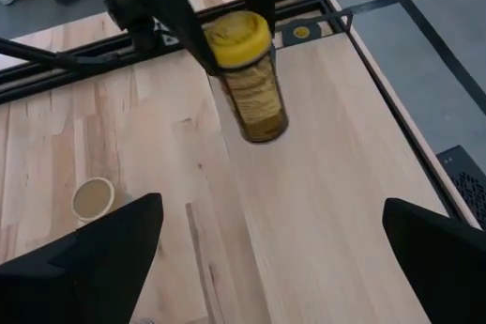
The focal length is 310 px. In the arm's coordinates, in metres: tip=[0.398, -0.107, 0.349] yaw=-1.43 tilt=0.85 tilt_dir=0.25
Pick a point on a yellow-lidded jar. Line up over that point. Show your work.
Yellow-lidded jar: pixel (239, 37)
Where the gripper would land: (284, 277)
Error right in the image ≈ -0.020 m
Error up in the image ≈ 0.136 m
Image right, in the arm's axes = (cos(yaw), sin(yaw)) = (cos(-1.43), sin(-1.43)) = (0.140, -0.990)
Image up, in the arm's axes = (-sin(yaw), cos(yaw)) = (0.990, 0.140)
Move = error right * image right + error up * image up = -0.020 * (0.140, -0.990) + 0.136 * (0.990, 0.140) = (0.132, 0.039) m
Target = tip + move = (0.398, -0.107) + (0.132, 0.039) = (0.530, -0.068) m
Length of the move = sqrt(0.132^2 + 0.039^2) = 0.138 m
Already lined up (within 0.02 m)? 0.138 >= 0.02, so no
